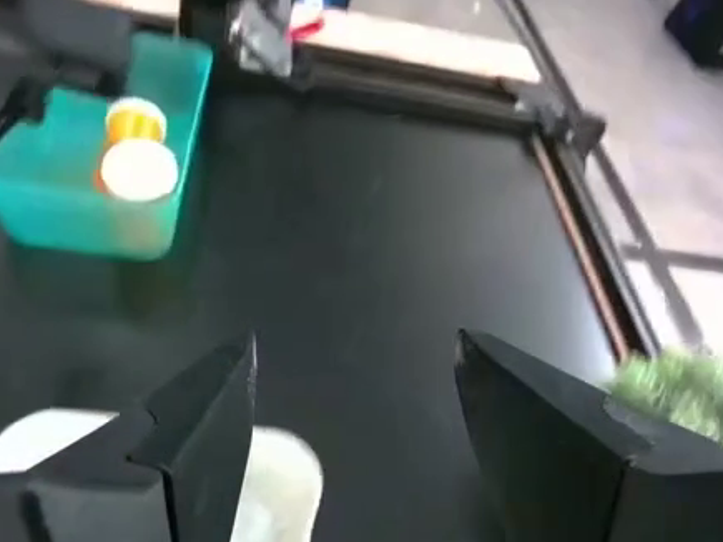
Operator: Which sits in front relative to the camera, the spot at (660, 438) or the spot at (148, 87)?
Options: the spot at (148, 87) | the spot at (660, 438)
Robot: the spot at (660, 438)
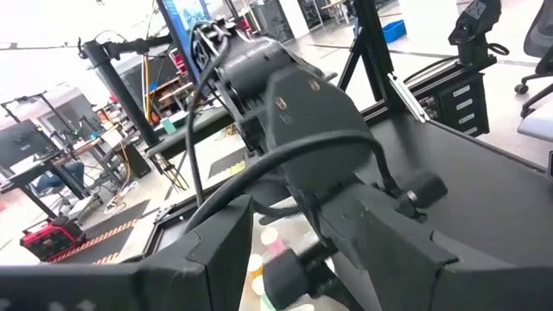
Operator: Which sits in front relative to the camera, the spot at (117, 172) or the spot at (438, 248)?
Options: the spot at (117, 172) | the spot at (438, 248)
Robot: the spot at (438, 248)
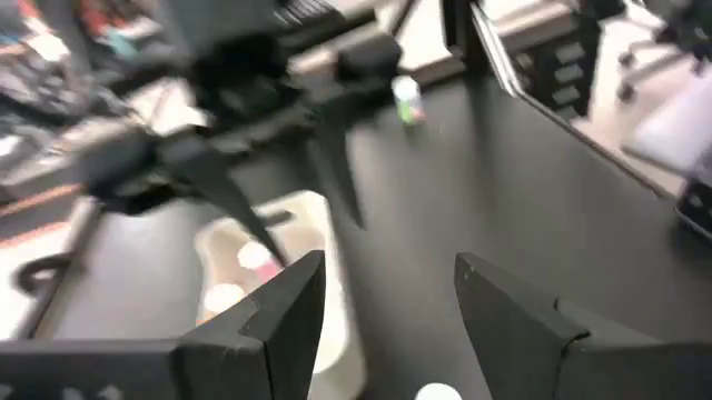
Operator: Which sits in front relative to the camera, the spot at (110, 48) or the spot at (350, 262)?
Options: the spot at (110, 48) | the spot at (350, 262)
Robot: the spot at (350, 262)
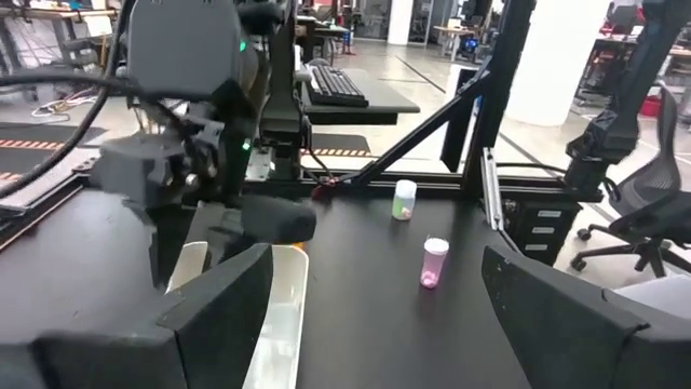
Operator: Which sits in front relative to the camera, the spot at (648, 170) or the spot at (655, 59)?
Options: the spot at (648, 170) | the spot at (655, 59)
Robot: the spot at (655, 59)
